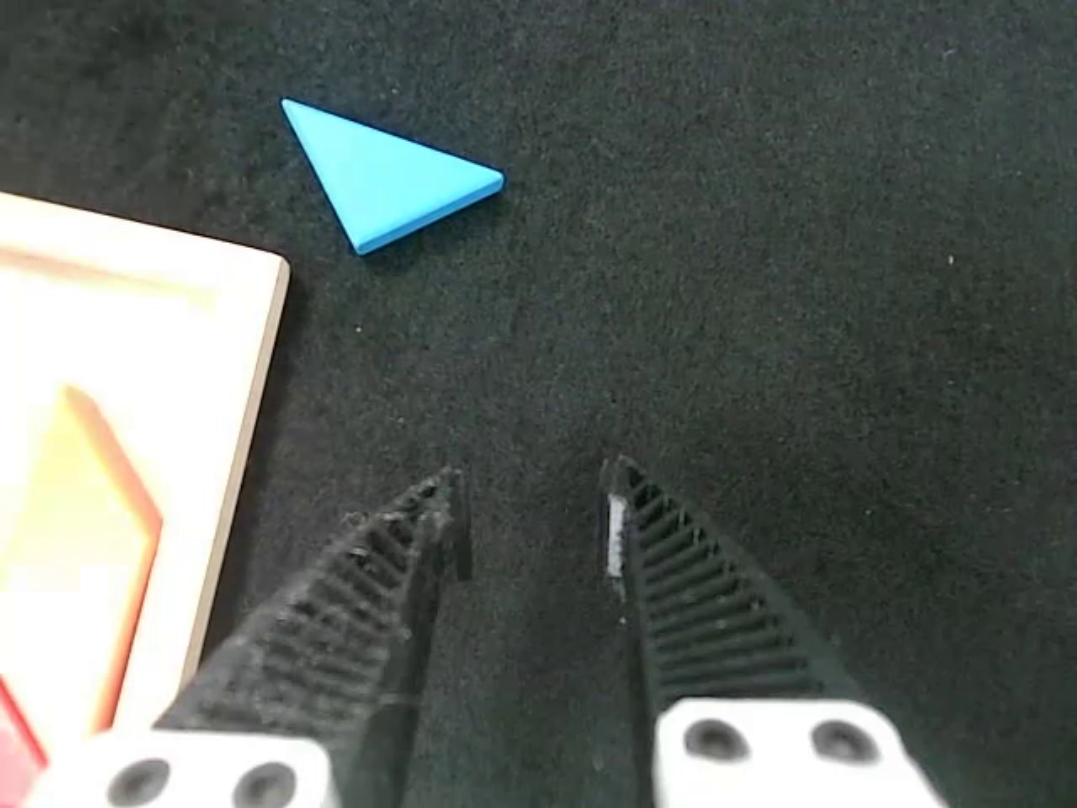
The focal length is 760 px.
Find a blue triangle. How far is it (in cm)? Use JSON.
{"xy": [389, 172], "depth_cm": 15.7}
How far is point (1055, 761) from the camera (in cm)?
16.4
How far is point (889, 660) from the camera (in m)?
0.16
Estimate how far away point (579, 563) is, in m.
0.16
